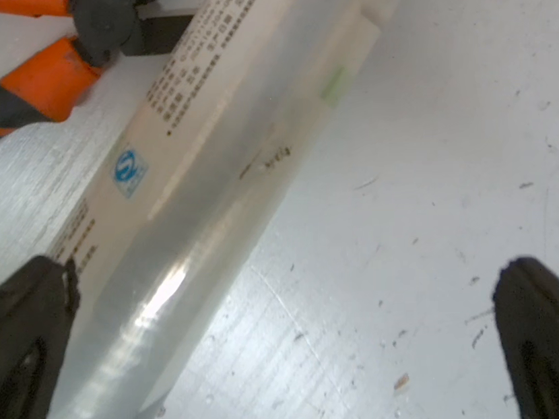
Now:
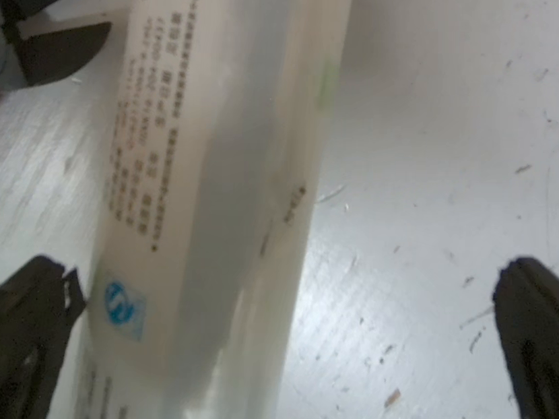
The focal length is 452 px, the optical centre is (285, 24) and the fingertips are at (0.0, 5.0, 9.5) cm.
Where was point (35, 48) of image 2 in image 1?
[152, 26]
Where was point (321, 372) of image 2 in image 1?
[340, 349]
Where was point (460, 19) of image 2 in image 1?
[479, 50]
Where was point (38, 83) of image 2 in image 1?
[145, 54]
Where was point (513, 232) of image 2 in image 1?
[515, 241]
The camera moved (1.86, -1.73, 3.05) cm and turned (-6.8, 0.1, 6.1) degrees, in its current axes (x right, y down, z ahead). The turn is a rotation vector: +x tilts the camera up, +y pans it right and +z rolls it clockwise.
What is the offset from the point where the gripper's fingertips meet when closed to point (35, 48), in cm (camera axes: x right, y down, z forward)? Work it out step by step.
In image 1: (152, 26)
Lens distortion: small
With the camera's turn undone = (152, 26) rotated by (6.8, -0.1, -6.1) degrees = (149, -13)
Disparity in x = 149 - 35 = 114 px
Pixels from centre = 149 - 285 = -136 px
Depth = (focal length * move right - pixels from centre * move ahead) / disparity = (452 * 1.86 - (-136) * 3.05) / 114 = (840.72 - (-414.8)) / 114 = 1255.52 / 114 = 11.0 cm
Right of the camera = (x - centre x) * depth / focal length = (35 - 285) * 11.0 / 452 = -6.1 cm
Down from the camera = (y - centre y) * depth / focal length = (48 - 24) * 11.0 / 452 = 0.6 cm
From the fingertips = (right, down, depth) - fingertips = (-6.1, 0.6, 11.0) - (0.0, 5.0, 9.5) = (-6.1, -4.4, 1.5) cm
If I closed now, would that point be between the fingertips? no
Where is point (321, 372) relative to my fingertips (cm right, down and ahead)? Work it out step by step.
In image 1: (340, 349)
Lens distortion: small
With the camera's turn undone = (340, 349) rotated by (6.8, -0.1, -6.1) degrees = (364, 267)
Disparity in y = 267 - 372 = -105 px
Pixels from centre = 267 - 24 = 243 px
Depth = (focal length * move down - pixels from centre * move ahead) / disparity = (452 * (-1.73) - 243 * 3.05) / (-105) = (-781.96 - 741.15) / (-105) = -1523.11 / (-105) = 14.5 cm
Right of the camera ~ 1.2 cm
Down from the camera ~ 10.5 cm
From the fingertips = (right, down, depth) - fingertips = (1.2, 10.5, 14.5) - (0.0, 5.0, 9.5) = (1.2, 5.5, 5.0) cm
If I closed now, would that point be between the fingertips? no
